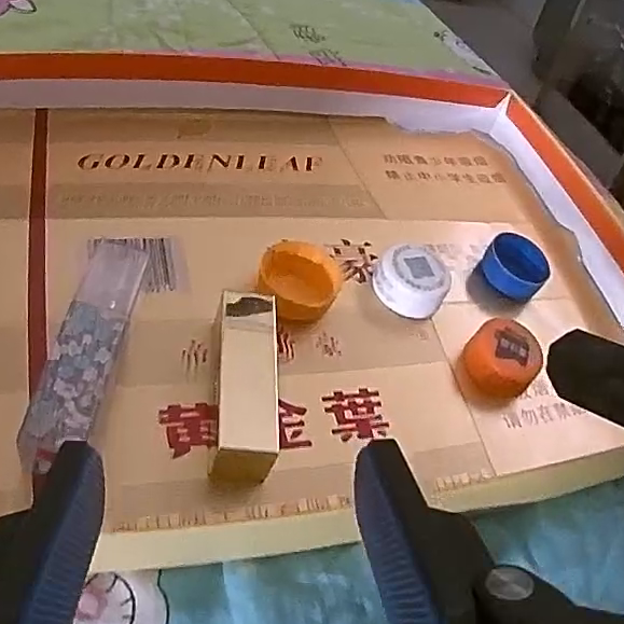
**Sweeping the blue cap located at [513, 264] away from the white cap located at [412, 278] means moving it which way in the image, right or left?
Options: right | left**
right

**Turned a quarter turn counterclockwise, would the blue cap located at [513, 264] sit above the white cap located at [412, 278] in the picture?
Options: yes | no**
yes

